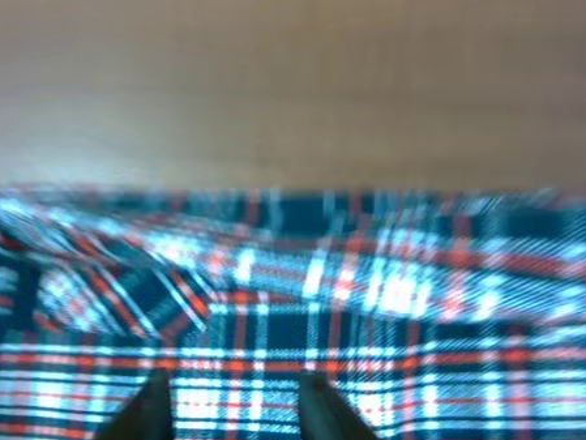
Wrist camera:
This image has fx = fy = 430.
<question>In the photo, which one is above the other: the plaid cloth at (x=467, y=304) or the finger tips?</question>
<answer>The plaid cloth at (x=467, y=304) appears above the finger tips in the photo.</answer>
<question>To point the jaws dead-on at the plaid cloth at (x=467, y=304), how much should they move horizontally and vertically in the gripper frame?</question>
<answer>Move 4.1 in right and 1.6 in down.</answer>
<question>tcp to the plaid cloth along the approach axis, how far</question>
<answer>3.8 in.</answer>
